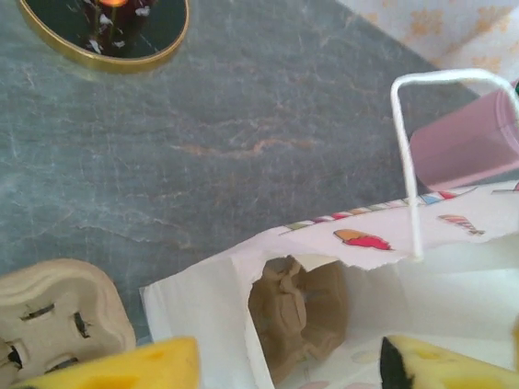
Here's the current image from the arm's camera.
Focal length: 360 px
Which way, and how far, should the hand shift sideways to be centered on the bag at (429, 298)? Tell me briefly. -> Measured left/right from the fingertips, the bag at (429, 298) sits 122 mm to the right.
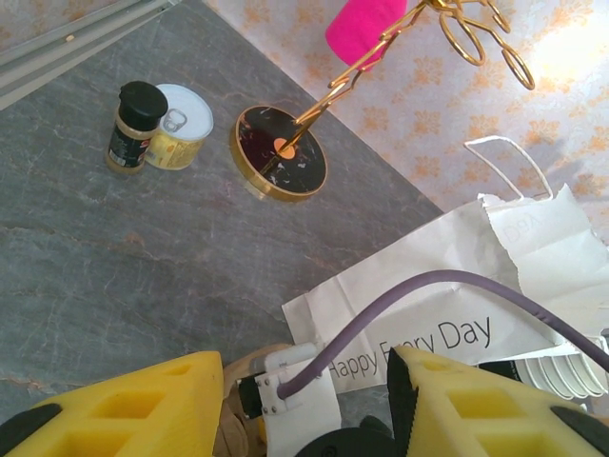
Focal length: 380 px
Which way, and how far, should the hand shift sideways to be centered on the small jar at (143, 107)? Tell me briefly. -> Measured left/right from the fingertips, the small jar at (143, 107) sits 145 mm to the left.
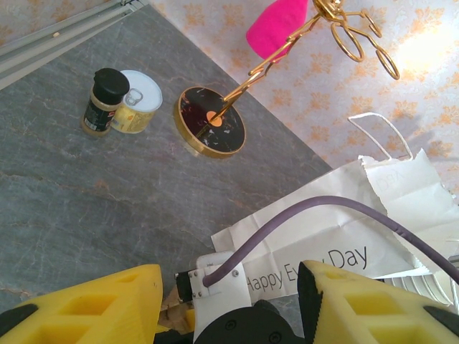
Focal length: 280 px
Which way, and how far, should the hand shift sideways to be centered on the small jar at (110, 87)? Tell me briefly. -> Measured left/right from the fingertips, the small jar at (110, 87) sits 144 mm to the left.
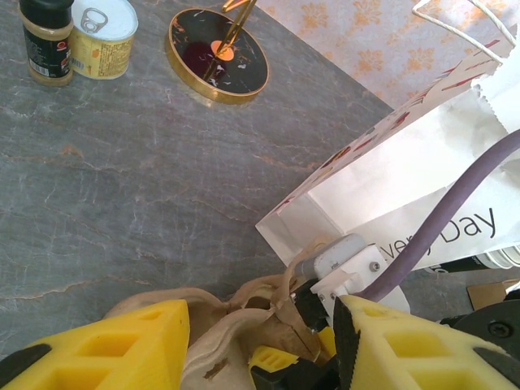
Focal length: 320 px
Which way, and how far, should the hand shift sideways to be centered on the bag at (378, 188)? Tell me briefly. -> Measured left/right from the fingertips, the bag at (378, 188) sits 88 mm to the right.
